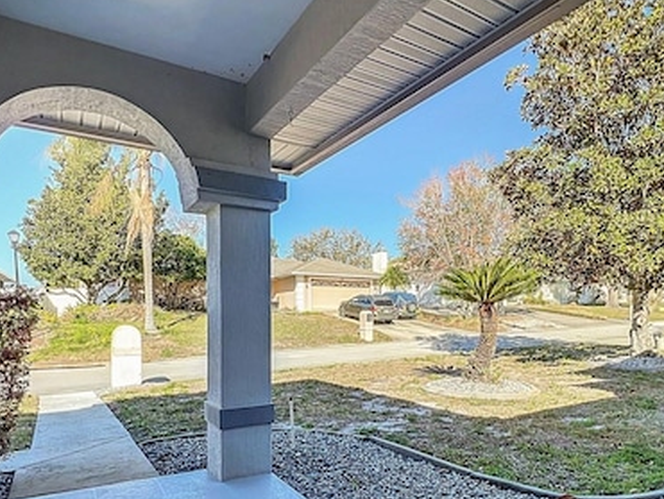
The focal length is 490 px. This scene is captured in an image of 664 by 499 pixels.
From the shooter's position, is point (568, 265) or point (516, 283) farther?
point (568, 265)

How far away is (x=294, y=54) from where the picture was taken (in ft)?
11.0

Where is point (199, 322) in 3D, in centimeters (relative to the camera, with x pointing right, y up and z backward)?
(-437, -257, -1672)

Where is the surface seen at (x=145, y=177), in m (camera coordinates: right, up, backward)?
(-5.33, 1.94, -15.32)

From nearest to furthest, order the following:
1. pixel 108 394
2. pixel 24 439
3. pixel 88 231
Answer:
1. pixel 24 439
2. pixel 108 394
3. pixel 88 231

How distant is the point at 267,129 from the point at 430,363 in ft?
27.0

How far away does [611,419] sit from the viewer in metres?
5.97

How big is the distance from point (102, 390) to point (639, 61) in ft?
42.5

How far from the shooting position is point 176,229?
1968 centimetres

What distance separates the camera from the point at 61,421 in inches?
255

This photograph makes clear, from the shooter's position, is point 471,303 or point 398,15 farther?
point 471,303

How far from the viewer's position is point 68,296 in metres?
18.0

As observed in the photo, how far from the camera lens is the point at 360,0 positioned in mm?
2612

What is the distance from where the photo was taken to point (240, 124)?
164 inches

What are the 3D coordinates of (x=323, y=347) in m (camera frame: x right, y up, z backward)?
(-0.22, -3.00, -14.40)

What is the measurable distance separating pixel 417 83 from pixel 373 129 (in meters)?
0.80

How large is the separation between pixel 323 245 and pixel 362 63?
97.6ft

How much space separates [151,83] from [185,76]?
0.26m

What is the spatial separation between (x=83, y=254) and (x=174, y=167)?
615 inches

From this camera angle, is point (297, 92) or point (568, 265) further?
point (568, 265)

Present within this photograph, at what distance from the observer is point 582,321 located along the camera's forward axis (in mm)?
18904

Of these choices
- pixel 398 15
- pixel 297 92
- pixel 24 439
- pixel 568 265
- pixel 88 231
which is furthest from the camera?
pixel 88 231

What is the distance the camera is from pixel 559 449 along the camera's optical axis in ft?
15.9
